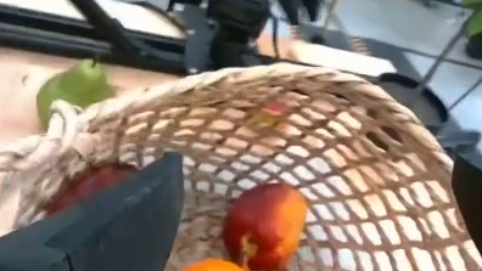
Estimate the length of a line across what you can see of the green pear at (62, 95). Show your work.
Physical span: about 8.4 cm
Opposite edges: (36, 108), (106, 74)
Span in the image = sqrt((106 - 36)^2 + (108 - 74)^2) = 78 px
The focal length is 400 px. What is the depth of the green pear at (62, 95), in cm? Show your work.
Distance = focal length * physical span / span in the image = 400 * 8.4 / 78 = 43.1 cm
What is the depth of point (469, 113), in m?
2.827
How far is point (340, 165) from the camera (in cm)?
37.0
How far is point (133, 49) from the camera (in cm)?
53.8
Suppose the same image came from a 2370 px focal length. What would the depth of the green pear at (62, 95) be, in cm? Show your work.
Distance = focal length * physical span / span in the image = 2370 * 8.4 / 78 = 255.2 cm
